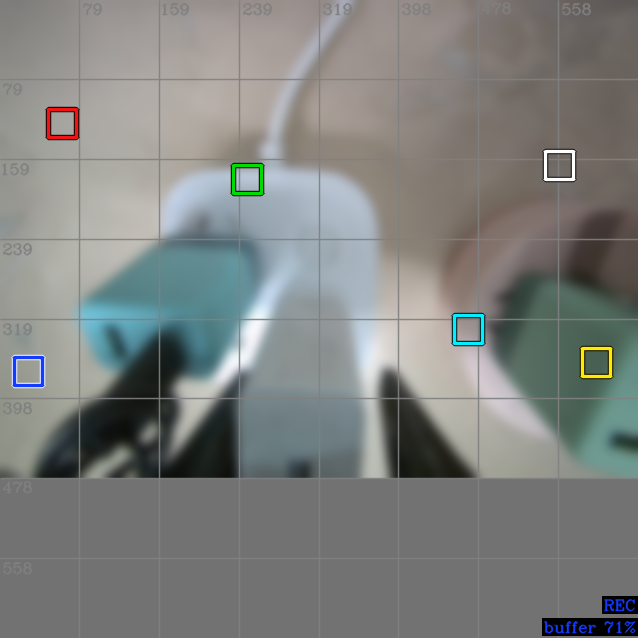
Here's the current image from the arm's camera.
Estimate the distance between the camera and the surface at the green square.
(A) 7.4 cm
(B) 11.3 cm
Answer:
(B)
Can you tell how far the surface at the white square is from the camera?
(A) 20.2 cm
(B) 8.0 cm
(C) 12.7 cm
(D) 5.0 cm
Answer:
(C)
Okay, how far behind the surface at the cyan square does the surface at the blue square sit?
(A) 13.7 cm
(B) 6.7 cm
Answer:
(B)
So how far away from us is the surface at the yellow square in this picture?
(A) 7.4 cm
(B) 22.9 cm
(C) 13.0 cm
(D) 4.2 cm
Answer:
(A)
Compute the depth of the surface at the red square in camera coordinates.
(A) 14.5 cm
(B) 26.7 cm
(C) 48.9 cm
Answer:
(A)
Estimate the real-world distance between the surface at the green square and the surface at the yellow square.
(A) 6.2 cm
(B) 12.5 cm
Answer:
(B)
